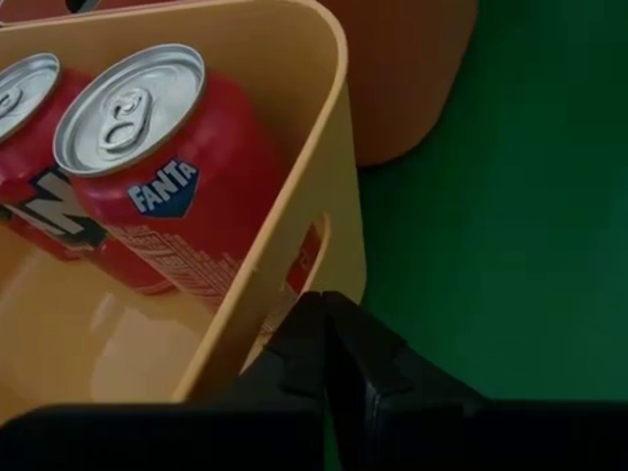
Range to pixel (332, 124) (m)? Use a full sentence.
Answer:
The estimated depth of pixel (332, 124) from the camera is 0.106 metres.
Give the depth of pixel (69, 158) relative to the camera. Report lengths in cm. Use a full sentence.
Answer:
The depth of pixel (69, 158) is 12.1 centimetres.
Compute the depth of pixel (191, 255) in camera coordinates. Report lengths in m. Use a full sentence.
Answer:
Pixel (191, 255) is at a depth of 0.135 metres.
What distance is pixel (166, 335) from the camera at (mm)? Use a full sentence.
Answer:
Pixel (166, 335) lies at roughly 224 millimetres from the camera.
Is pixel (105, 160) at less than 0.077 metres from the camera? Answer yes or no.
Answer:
No
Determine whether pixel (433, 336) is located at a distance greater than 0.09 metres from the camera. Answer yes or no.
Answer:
Yes
